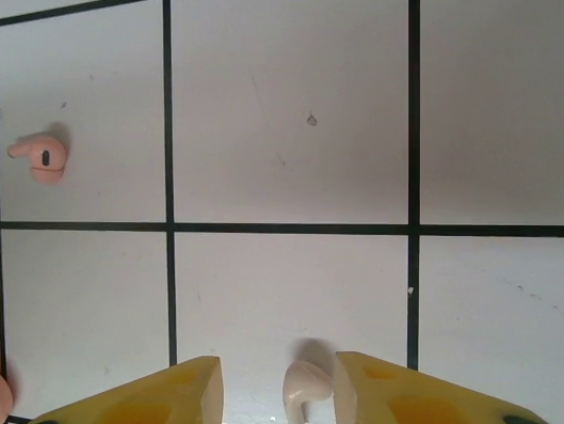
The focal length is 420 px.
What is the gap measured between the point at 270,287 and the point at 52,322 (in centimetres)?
11.4

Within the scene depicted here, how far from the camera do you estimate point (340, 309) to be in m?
0.16

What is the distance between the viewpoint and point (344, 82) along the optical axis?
0.523 ft

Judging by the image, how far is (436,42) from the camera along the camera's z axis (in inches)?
5.93

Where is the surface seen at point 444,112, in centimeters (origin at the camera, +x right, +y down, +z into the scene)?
(5.7, -3.5, 15.0)

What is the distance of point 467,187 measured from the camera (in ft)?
0.49

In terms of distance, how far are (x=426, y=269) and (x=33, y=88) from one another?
0.20 meters

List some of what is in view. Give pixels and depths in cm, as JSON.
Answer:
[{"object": "salmon-pink earbud", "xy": [42, 155], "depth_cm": 18.2}, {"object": "pale beige earbud", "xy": [305, 386], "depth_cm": 16.5}]

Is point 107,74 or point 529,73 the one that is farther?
point 107,74

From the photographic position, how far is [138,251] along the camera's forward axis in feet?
0.61

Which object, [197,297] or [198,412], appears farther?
[197,297]

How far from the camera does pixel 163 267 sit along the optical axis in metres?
0.18

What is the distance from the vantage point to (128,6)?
0.602 ft

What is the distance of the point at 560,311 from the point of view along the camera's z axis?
5.59 inches

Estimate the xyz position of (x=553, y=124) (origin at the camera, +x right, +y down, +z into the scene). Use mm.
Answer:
(90, -29, 141)

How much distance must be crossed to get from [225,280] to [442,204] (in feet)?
0.29

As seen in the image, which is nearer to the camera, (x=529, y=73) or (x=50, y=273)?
(x=529, y=73)

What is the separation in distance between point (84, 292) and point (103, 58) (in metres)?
0.11
